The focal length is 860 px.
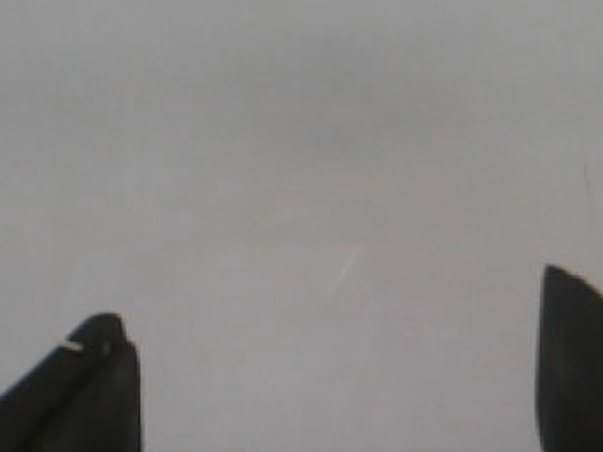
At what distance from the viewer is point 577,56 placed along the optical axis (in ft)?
1.082

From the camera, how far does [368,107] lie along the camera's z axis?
350 millimetres

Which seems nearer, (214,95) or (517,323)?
(214,95)

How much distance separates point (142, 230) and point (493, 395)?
17.9 centimetres

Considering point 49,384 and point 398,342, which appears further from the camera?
point 398,342

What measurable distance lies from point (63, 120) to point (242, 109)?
0.079 metres

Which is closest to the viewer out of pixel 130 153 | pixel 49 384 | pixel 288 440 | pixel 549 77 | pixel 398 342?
pixel 49 384

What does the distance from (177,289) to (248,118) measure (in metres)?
0.093

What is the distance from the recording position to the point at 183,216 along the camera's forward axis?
15.18 inches

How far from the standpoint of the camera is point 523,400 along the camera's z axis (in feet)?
1.353

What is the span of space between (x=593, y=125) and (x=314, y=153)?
0.114 m

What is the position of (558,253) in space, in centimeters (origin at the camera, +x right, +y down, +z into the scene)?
(11.0, 1.1, 37.0)

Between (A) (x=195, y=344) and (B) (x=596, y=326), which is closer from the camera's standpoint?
(B) (x=596, y=326)

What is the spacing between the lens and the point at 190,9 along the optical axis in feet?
1.120

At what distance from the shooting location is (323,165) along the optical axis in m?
0.364

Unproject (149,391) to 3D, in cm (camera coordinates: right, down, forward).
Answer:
(-7.4, 8.0, 43.7)

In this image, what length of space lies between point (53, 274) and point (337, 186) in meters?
0.141

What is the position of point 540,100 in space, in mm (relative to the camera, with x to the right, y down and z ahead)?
(96, -50, 340)

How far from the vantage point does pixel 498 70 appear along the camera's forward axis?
336 millimetres

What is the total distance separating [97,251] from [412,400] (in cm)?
16.3

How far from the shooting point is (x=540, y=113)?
342 millimetres

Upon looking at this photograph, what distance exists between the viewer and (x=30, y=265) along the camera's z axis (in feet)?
1.339

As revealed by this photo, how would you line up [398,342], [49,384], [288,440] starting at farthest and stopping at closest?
[288,440], [398,342], [49,384]
